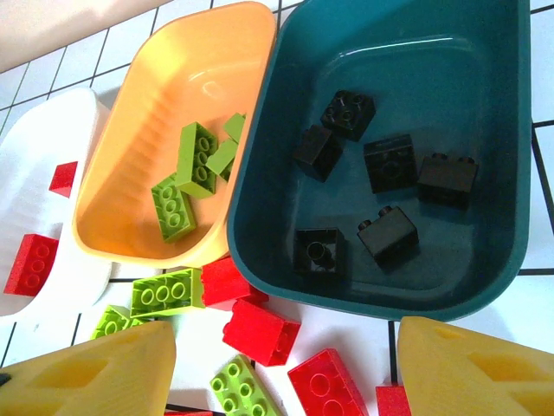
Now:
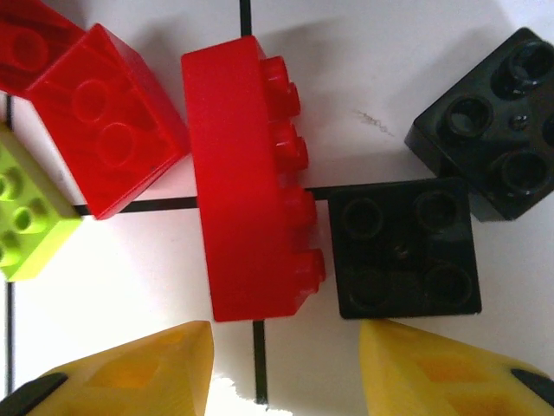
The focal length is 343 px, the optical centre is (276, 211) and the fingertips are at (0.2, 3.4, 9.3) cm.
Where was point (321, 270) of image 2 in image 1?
out of view
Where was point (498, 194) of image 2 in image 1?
out of view
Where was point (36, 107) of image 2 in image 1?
[291, 380]
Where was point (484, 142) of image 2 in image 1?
out of view
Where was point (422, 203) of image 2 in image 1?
out of view
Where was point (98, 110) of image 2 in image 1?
[323, 390]
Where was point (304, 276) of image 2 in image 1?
out of view
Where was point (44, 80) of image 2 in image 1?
[296, 368]
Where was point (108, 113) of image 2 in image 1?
[329, 393]
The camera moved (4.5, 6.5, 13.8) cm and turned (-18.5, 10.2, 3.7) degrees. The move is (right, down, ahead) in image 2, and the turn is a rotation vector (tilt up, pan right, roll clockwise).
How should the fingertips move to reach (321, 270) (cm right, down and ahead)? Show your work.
Match in image 1: out of view, so can't triangulate
Depth ≈ 8.8 cm
Right of the camera = (x - centre x) × depth / focal length = (321 - 276) × 8.8 / 343 = 1.2 cm
Down from the camera = (y - centre y) × depth / focal length = (270 - 211) × 8.8 / 343 = 1.5 cm
From the fingertips = (right, down, depth) - fingertips = (1.2, 1.5, 8.8) - (0.2, 3.4, 9.3) = (1.0, -1.9, -0.5) cm
If I closed now, would that point be between the fingertips? no
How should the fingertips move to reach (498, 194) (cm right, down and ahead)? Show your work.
Match in image 1: out of view, so can't triangulate
Depth ≈ 7.3 cm
Right of the camera = (x - centre x) × depth / focal length = (498 - 276) × 7.3 / 343 = 4.7 cm
Down from the camera = (y - centre y) × depth / focal length = (194 - 211) × 7.3 / 343 = -0.4 cm
From the fingertips = (right, down, depth) - fingertips = (4.7, -0.4, 7.3) - (0.2, 3.4, 9.3) = (4.5, -3.8, -2.0) cm
If I closed now, would that point be between the fingertips? no
